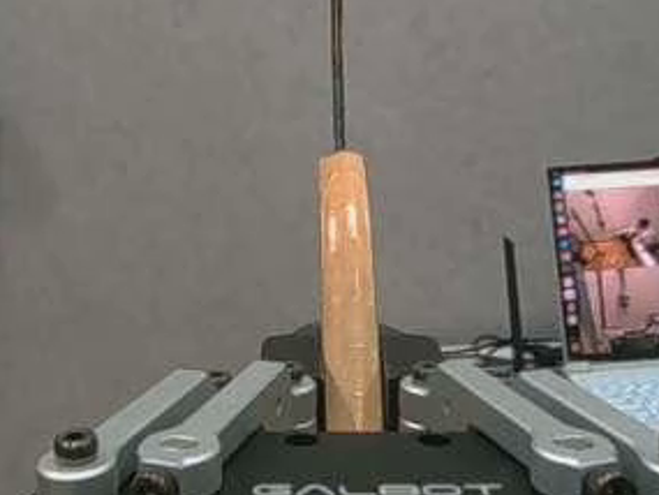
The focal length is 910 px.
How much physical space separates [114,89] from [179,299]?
321 mm

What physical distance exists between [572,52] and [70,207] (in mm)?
751

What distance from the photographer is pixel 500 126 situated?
1.266 metres

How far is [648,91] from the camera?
1247 millimetres

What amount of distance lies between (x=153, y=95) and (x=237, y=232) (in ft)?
0.757

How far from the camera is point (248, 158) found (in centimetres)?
129.5

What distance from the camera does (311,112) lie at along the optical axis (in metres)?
1.277

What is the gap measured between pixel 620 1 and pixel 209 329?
0.745 m

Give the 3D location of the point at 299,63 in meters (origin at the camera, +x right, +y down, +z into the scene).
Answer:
(-0.043, -0.261, 1.265)

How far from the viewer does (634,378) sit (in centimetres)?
103.9

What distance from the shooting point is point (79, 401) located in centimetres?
137.7

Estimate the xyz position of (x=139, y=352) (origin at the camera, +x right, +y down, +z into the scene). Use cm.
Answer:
(-28.1, 15.3, 135.8)

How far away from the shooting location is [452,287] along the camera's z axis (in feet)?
4.311

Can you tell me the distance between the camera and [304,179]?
1.295 meters

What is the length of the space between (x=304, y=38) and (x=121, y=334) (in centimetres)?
51.2

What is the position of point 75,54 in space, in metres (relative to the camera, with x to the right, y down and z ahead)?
(-0.369, -0.280, 1.281)

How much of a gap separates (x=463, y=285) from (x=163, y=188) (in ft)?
1.489

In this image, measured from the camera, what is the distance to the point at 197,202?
4.302 ft
